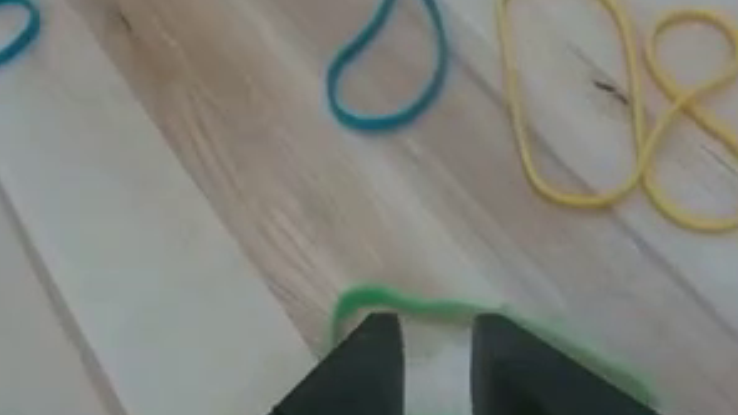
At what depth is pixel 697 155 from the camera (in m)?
0.202

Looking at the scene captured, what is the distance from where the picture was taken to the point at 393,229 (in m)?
0.203

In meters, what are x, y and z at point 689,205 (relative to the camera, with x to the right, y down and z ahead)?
(0.077, -0.001, 0.196)

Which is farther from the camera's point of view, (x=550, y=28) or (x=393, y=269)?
(x=550, y=28)

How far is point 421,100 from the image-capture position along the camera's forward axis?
0.218 meters

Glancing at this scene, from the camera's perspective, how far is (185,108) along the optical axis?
22.7 cm

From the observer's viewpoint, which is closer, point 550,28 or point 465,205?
point 465,205

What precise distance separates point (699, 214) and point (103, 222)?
0.151 meters

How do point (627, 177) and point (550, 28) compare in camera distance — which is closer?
point (627, 177)

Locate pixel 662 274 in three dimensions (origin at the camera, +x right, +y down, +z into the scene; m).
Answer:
(0.068, 0.016, 0.189)

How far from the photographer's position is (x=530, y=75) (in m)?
0.218

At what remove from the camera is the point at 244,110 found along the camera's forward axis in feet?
0.735

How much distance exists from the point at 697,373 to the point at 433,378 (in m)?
0.058

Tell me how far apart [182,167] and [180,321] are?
0.143 ft

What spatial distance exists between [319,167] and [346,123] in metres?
0.015

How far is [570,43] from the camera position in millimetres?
221

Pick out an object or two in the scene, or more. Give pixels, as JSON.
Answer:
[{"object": "blurred green band", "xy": [438, 309]}]

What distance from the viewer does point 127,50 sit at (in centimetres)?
23.9
